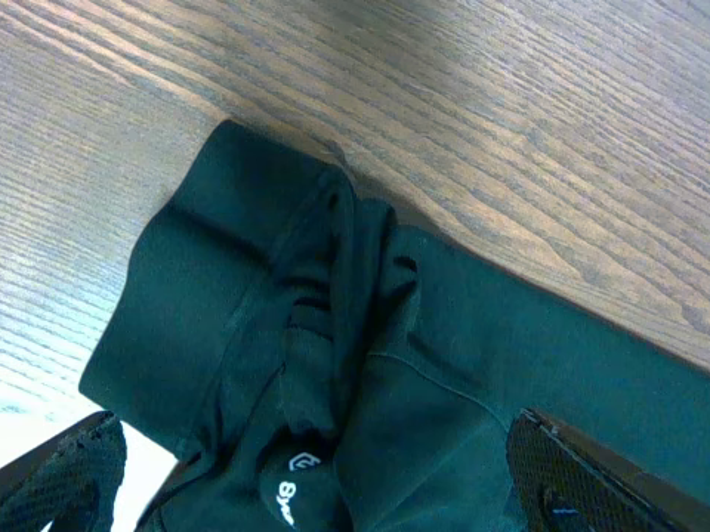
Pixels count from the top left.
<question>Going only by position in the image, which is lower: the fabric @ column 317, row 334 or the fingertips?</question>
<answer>The fingertips.</answer>
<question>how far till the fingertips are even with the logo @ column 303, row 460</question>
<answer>11.6 cm.</answer>
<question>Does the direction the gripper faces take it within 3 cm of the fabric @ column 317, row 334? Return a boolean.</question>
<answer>False</answer>
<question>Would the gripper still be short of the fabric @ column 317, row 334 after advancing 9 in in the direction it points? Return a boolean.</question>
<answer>False</answer>
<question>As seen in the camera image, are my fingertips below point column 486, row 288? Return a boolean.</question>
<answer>True.</answer>
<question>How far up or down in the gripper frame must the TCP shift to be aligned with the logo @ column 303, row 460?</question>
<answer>13.6 cm down.</answer>
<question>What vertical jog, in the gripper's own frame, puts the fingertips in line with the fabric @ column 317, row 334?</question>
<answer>7.4 cm down.</answer>
